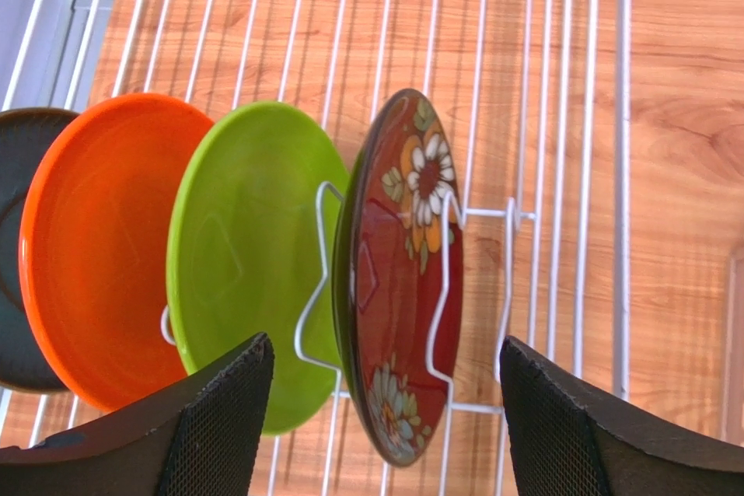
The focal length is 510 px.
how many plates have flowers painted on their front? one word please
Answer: one
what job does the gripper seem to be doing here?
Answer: it seems to be putting plates into a wire dish rack or taking them out.
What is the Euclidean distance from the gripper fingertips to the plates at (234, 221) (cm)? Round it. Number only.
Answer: 9
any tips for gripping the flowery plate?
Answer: hold it gently by the rim
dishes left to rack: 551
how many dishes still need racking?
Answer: 551 dishes
